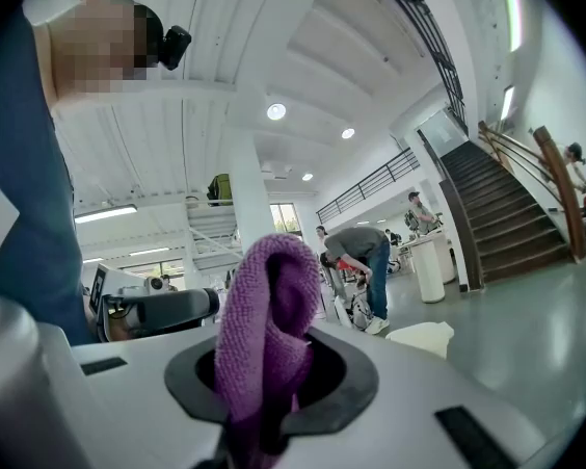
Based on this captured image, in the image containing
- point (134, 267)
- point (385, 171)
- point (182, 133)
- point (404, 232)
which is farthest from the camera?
point (404, 232)

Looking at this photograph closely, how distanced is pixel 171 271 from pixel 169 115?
532.4 centimetres

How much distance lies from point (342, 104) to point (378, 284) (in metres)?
5.425

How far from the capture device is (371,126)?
5271mm

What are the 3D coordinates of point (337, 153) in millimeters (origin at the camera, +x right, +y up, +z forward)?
(1974, 3560, 6463)

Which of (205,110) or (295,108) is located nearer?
(205,110)

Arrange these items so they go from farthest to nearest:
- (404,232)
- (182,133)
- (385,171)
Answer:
(404,232)
(385,171)
(182,133)

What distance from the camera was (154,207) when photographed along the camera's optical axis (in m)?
2.219

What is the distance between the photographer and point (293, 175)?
7.264 meters

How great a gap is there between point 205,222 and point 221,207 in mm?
357

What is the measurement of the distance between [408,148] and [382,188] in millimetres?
1833

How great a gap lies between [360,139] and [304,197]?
3.922m

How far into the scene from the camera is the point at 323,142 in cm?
575.9

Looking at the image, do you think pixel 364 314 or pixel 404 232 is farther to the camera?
pixel 404 232

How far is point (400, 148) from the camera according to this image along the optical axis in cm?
524.0

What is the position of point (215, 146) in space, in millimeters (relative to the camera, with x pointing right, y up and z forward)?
(-1015, 1207, 1818)

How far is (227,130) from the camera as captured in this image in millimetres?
1395

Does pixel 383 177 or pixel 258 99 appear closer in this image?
pixel 258 99

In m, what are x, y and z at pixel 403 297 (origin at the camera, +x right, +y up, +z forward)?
(1.713, -0.942, 2.055)

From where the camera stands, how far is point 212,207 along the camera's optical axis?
4.500 feet

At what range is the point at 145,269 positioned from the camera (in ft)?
13.735

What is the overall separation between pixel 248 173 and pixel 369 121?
6.213 m

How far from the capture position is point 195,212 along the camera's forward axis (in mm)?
1352
